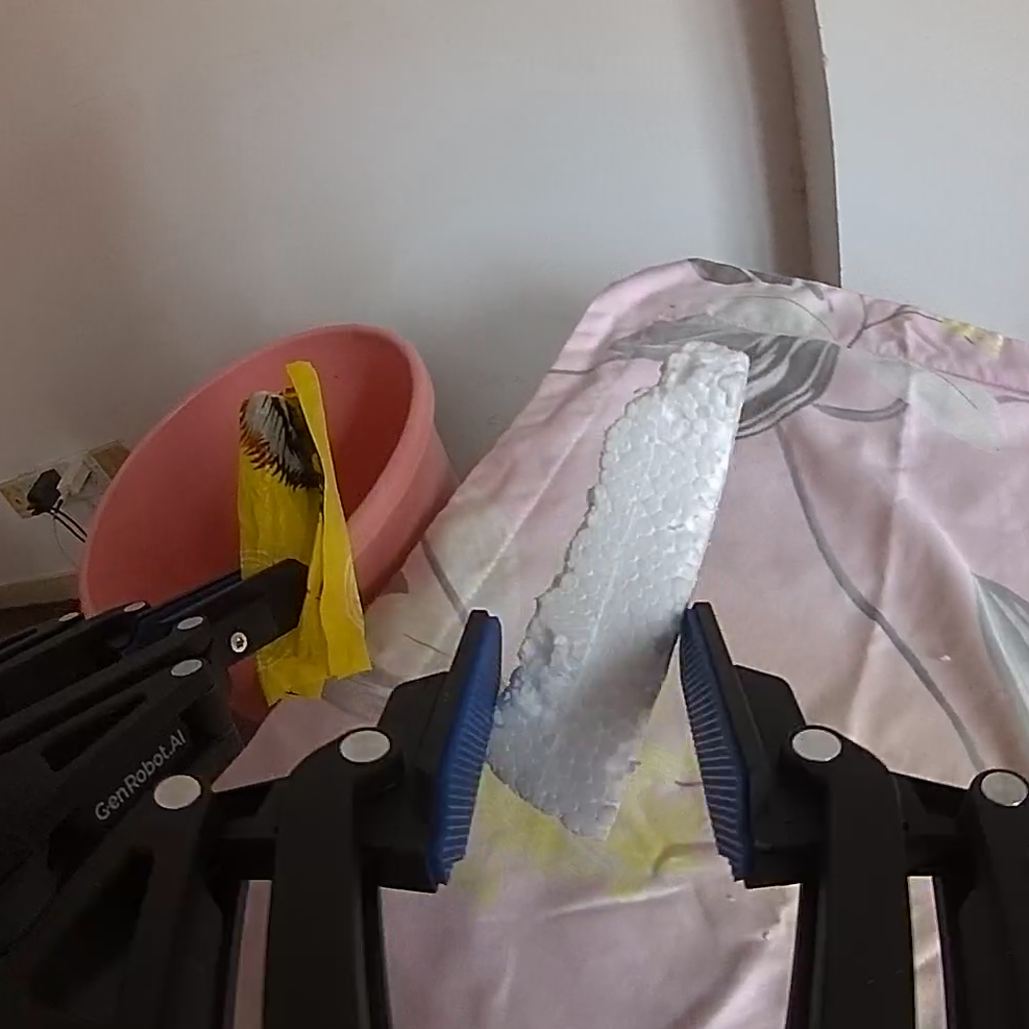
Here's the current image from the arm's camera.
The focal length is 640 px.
Which direction word would mislead someone about where the wrapper at (293, 524) is relative to the white styrofoam strip at (638, 563), left or right?
Answer:
right
If the white styrofoam strip at (638, 563) stays put and the wrapper at (293, 524) is nudged sideways toward it, is the wrapper at (293, 524) nudged right or left?
Answer:
right
